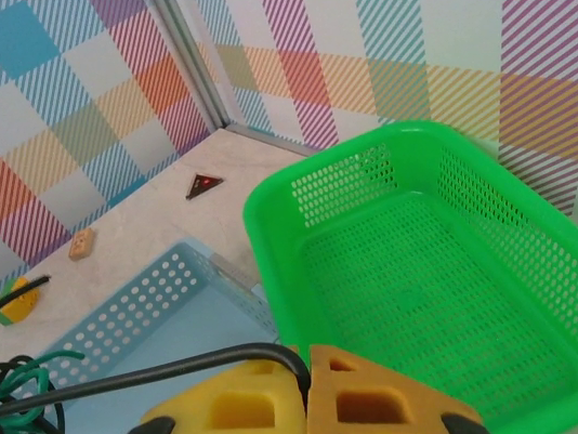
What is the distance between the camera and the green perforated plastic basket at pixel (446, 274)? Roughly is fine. 47 centimetres.
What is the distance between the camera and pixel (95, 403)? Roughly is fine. 49 centimetres.
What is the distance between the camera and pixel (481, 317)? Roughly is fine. 42 centimetres.
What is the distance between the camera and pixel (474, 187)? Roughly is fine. 46 centimetres.
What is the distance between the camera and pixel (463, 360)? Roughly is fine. 39 centimetres.
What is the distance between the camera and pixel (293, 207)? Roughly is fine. 55 centimetres.
